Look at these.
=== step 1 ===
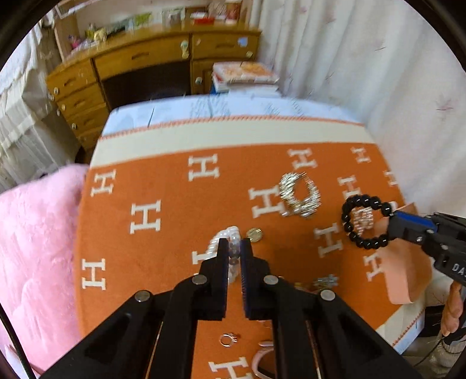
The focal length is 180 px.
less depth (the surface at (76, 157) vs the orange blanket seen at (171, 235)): The orange blanket seen at (171, 235).
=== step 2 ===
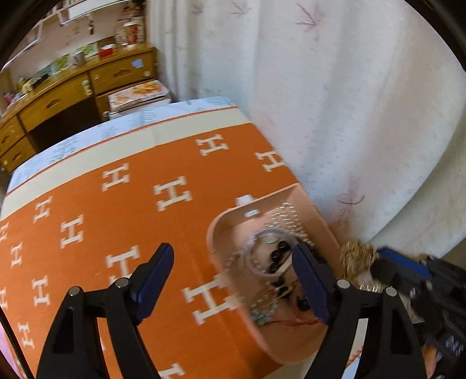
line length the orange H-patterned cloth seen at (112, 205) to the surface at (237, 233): 18.3 cm.
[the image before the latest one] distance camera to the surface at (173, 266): 20.6 cm.
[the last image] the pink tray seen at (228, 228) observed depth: 22.0 cm.
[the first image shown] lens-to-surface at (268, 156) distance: 30.4 cm.
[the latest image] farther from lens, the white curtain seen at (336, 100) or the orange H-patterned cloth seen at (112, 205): The orange H-patterned cloth.
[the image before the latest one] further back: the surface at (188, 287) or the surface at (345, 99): The surface at (345, 99).
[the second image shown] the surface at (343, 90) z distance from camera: 17.6 cm.
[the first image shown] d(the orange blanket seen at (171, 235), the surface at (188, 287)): 16.5 cm.
